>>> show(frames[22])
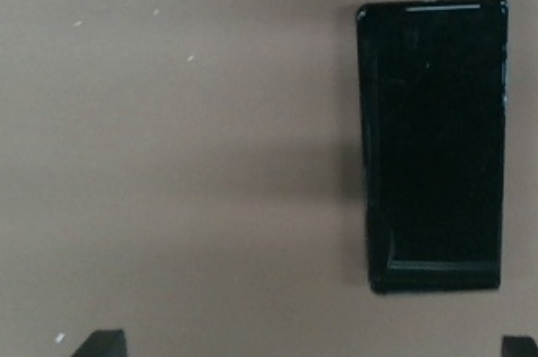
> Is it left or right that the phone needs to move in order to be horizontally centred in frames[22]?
left
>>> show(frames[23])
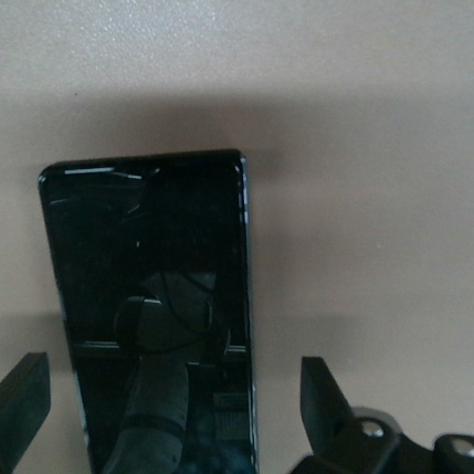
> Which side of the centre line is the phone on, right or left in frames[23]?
left
